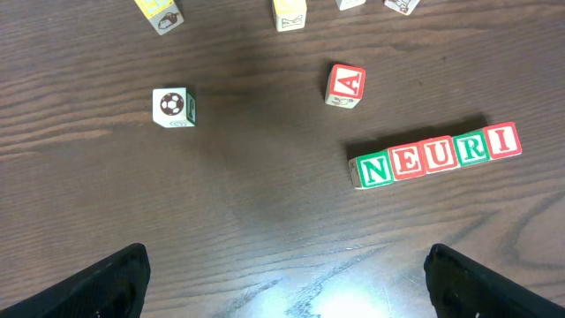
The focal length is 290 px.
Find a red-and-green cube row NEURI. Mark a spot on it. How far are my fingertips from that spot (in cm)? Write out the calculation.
Where the fingertips would meet: pixel (281, 262), depth ≈ 9.5 cm
Red-and-green cube row NEURI: pixel (433, 156), depth ≈ 25.6 cm
Ahead = object depth - fingertip depth = 25.6 - 9.5 = 16.1 cm
Right of the fingertips ≈ 13.4 cm
Down from the fingertips ≈ -3.7 cm
Distance = sqrt(ahead^2 + right^2 + down^2) = sqrt(16.1^2 + 13.4^2 + (-3.7)^2) = 21.3 cm
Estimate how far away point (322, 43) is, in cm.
29.7
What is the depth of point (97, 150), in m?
0.281
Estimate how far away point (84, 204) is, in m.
0.276
